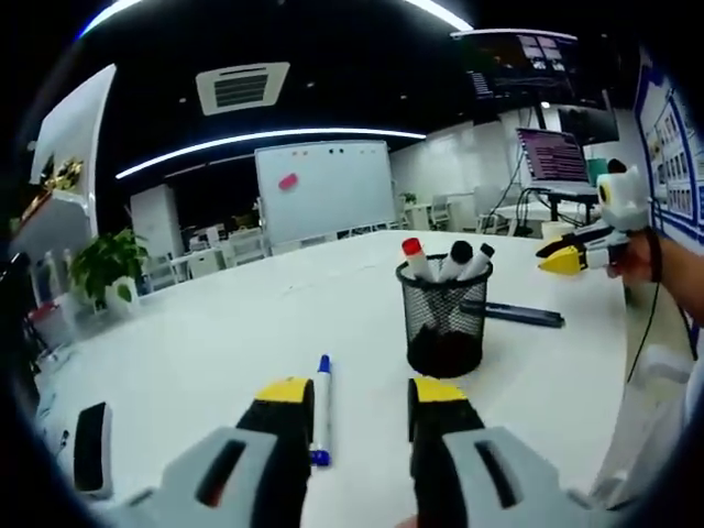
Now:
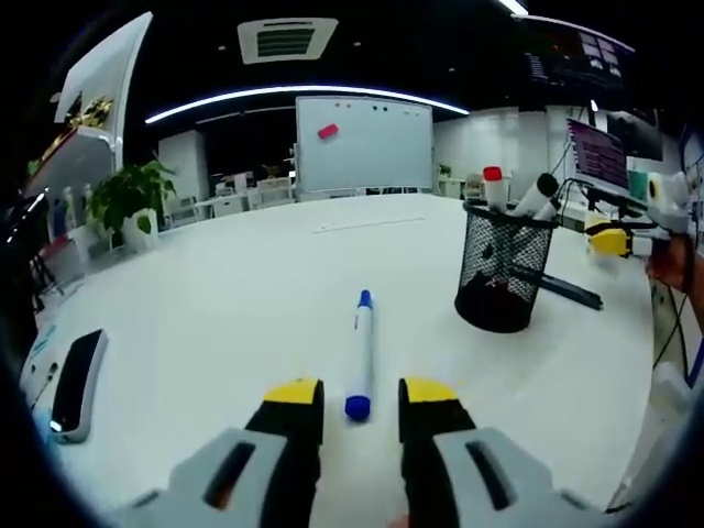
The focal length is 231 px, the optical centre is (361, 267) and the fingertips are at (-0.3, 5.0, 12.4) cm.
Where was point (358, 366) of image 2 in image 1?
[318, 427]
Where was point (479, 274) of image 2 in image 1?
[423, 327]
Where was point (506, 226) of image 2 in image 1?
[435, 290]
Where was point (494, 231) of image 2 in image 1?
[425, 295]
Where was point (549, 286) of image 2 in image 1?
[505, 316]
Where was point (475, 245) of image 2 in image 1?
[414, 306]
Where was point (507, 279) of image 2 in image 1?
[451, 327]
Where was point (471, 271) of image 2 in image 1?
[415, 327]
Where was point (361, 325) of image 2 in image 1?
[319, 391]
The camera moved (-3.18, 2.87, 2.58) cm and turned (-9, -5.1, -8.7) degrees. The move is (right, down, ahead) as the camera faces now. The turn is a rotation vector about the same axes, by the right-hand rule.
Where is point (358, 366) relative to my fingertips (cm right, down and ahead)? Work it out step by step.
Match in image 1: (318, 427)
Lens distortion: too large to triangulate
Depth ≈ 13.5 cm
Right of the camera ≈ -0.2 cm
Down from the camera ≈ 6.1 cm
From the fingertips = (right, down, depth) - fingertips = (-0.2, 6.1, 13.5) - (-0.3, 5.0, 12.4) = (0.1, 1.1, 1.1) cm
Would the fingertips close on that exact spot? maybe
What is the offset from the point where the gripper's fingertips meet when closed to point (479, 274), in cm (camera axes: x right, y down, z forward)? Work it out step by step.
Match in image 1: (423, 327)
Lens distortion: too large to triangulate
Depth ≈ 16.5 cm
Right of the camera ≈ 9.2 cm
Down from the camera ≈ 0.5 cm
From the fingertips = (right, down, depth) - fingertips = (9.2, 0.5, 16.5) - (-0.3, 5.0, 12.4) = (9.5, -4.5, 4.1) cm
Would the fingertips close on that exact spot? no
